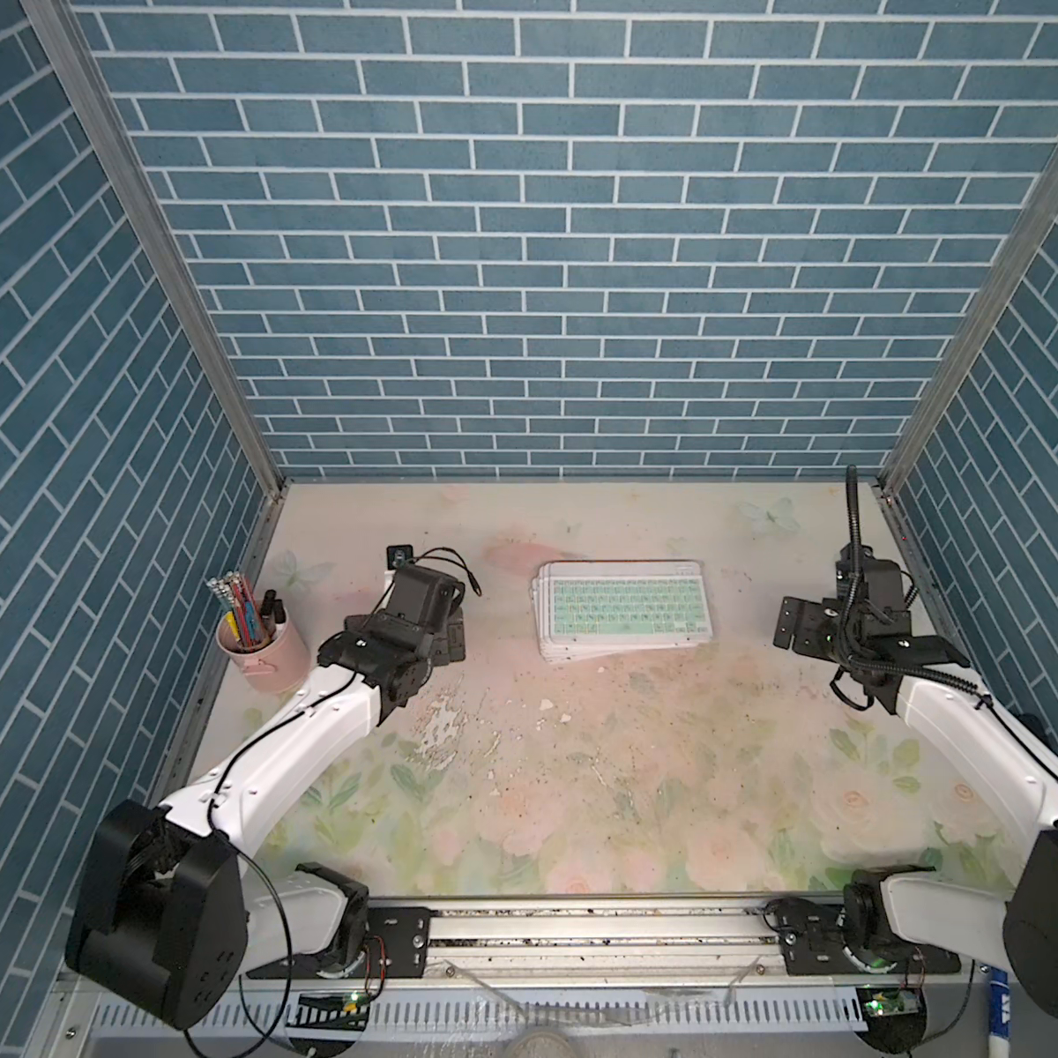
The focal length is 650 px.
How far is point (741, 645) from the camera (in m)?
1.014
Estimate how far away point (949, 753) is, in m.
0.549
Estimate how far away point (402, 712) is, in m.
0.938
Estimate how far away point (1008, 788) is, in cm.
48.0
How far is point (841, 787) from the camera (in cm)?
87.9
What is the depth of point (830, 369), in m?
1.092
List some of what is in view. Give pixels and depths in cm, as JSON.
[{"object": "white key keyboard", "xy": [553, 653], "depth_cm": 98.6}, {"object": "green key keyboard", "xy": [589, 603], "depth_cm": 102.3}]
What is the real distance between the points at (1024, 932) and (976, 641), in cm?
69.7
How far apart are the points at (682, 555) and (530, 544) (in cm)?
26.8
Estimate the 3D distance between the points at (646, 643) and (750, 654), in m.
0.164
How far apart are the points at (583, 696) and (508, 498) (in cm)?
42.8
